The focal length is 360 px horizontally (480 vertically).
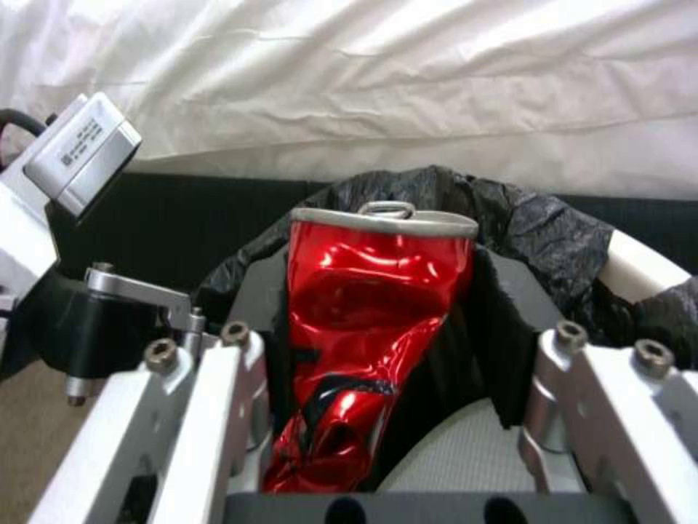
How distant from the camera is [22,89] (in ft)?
1.563

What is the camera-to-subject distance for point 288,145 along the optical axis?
0.399m

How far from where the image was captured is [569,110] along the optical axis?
31.2cm

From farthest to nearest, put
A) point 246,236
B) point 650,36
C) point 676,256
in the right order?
point 246,236, point 676,256, point 650,36

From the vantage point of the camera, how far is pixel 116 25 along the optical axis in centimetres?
41.2

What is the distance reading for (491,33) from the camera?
293mm

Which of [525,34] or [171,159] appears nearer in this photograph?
[525,34]

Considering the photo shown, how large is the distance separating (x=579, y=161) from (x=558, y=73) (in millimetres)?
72

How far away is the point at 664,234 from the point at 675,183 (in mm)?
55

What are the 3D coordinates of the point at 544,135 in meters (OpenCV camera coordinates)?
(0.182, -0.085, 0.328)

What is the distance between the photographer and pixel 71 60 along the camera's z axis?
447 mm

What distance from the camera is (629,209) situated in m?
0.352

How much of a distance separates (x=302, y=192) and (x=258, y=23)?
0.506 feet

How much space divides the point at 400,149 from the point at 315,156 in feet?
0.319

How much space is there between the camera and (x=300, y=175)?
425 millimetres

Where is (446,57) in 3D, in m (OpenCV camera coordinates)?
(0.085, -0.132, 0.311)

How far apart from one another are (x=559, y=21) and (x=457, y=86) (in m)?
0.083

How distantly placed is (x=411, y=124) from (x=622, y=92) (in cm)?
17.7

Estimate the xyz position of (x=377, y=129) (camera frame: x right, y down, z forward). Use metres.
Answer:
(0.028, -0.098, 0.359)

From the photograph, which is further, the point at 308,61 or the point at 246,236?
the point at 246,236

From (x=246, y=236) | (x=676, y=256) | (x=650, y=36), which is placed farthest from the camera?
(x=246, y=236)

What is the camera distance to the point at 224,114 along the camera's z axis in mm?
394

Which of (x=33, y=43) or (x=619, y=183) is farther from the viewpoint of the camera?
(x=33, y=43)
